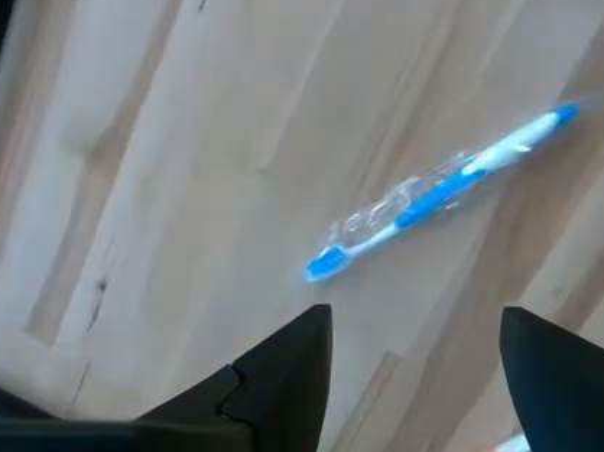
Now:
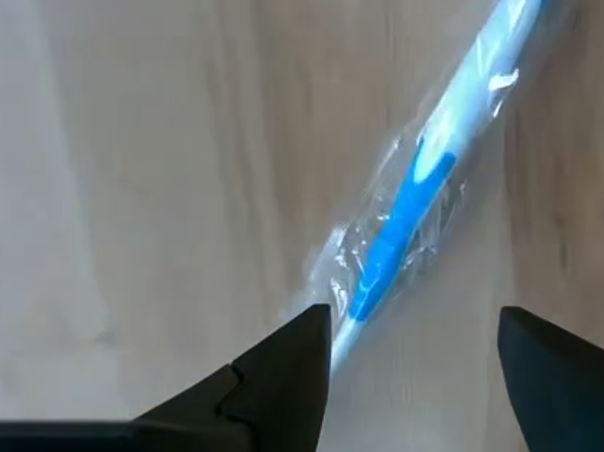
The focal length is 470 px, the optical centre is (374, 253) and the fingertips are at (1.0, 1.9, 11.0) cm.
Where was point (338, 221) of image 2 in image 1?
[415, 174]
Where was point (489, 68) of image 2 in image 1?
[520, 142]
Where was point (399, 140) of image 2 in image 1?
[464, 153]
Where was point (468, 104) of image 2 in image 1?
[503, 153]
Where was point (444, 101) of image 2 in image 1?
[493, 147]
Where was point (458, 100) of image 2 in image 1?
[500, 149]
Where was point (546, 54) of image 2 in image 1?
[546, 151]
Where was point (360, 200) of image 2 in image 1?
[432, 169]
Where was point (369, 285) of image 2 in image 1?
[413, 210]
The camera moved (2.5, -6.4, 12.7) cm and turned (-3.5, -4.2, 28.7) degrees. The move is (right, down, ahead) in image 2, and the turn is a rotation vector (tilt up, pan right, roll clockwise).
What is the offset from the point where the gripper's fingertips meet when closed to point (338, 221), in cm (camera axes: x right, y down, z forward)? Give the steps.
Same point in image 1: (415, 174)
Lens distortion: small
With the camera's turn undone = (415, 174) rotated by (3.5, 4.2, -28.7) degrees = (398, 126)
Shift in y = 126 − 221 = -95 px
Pixels from centre = 126 − 253 = -127 px
Depth = (focal length × move down − pixels from centre × move ahead) ÷ shift = (470 × (-6.4) − (-127) × 12.7) ÷ (-95) = (-3008 − (-1612.9)) ÷ (-95) = -1395.1 ÷ (-95) = 14.7 cm
Right of the camera = (x − centre x) × depth ÷ focal length = (338 − 374) × 14.7 ÷ 470 = -1.1 cm
Down from the camera = (y − centre y) × depth ÷ focal length = (221 − 253) × 14.7 ÷ 470 = -1.0 cm
Offset = (right, down, depth) − fingertips = (-1.1, -1.0, 14.7) − (1.0, 1.9, 11.0) = (-2.1, -2.9, 3.7) cm
Between the fingers? no
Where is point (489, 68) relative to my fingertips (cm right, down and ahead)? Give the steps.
Same point in image 1: (520, 142)
Lens distortion: small, but the parallax is too slight for a reliable depth
Depth ≈ 12.4 cm
Right of the camera = (x − centre x) × depth ÷ focal length = (489 − 374) × 12.4 ÷ 470 = 3.0 cm
Down from the camera = (y − centre y) × depth ÷ focal length = (68 − 253) × 12.4 ÷ 470 = -4.9 cm
Offset = (right, down, depth) − fingertips = (3.0, -4.9, 12.4) − (1.0, 1.9, 11.0) = (2.0, -6.8, 1.4) cm
Between the fingers? no
